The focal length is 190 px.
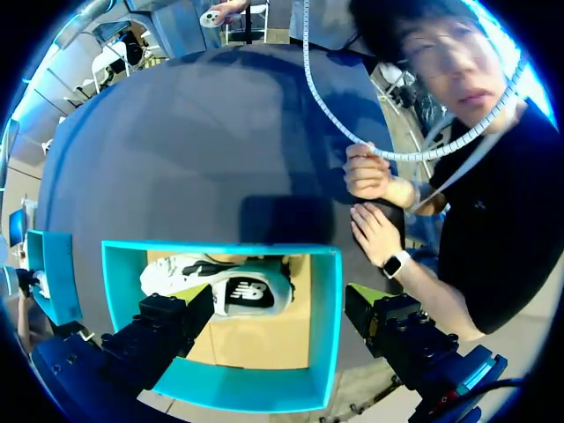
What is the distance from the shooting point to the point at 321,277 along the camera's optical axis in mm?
284

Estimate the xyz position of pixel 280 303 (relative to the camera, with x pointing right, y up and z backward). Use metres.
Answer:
(0.000, -0.118, -0.232)

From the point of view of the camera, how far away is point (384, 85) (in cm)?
137.2

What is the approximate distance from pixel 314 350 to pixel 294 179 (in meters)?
0.351

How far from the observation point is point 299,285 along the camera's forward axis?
345 mm

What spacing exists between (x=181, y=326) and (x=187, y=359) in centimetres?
41.5

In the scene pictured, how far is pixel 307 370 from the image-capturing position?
1.013 feet

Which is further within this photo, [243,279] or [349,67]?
[349,67]

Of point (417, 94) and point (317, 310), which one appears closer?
point (317, 310)

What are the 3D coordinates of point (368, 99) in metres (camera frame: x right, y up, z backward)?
(0.256, 0.339, -0.420)

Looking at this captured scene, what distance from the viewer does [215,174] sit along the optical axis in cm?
36.6

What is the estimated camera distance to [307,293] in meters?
0.344

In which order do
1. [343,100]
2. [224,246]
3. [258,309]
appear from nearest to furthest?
[224,246], [258,309], [343,100]

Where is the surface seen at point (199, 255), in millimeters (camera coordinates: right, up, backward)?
(-147, -71, -311)

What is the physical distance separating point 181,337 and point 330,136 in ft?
1.434

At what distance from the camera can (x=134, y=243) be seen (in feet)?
0.667

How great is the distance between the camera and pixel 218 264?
0.995 feet

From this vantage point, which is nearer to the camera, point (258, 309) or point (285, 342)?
point (258, 309)

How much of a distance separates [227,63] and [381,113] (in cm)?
47.8

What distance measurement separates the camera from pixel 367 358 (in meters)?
0.327

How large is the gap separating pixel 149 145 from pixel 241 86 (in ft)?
0.933

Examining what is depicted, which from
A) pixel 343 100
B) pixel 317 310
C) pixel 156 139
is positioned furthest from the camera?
pixel 343 100

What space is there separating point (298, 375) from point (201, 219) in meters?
0.397
